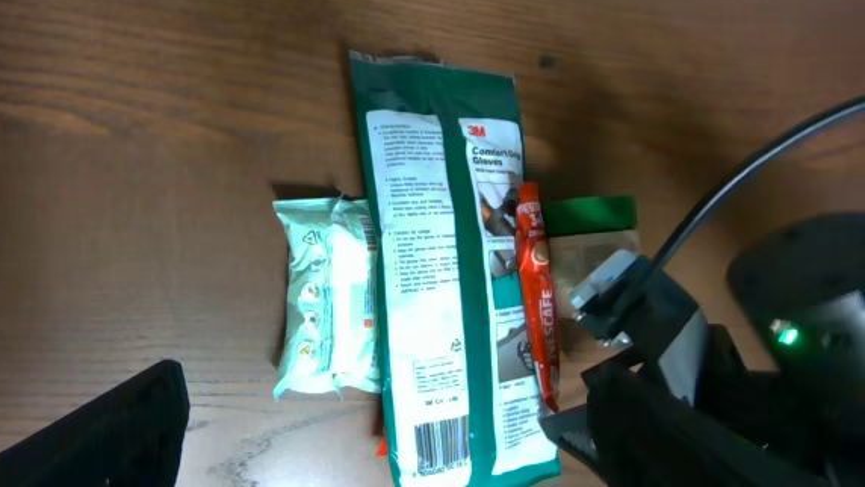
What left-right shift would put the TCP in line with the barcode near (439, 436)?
3.3 centimeters to the right
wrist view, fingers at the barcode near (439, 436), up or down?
Down
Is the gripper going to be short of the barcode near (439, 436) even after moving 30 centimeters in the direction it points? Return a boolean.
False
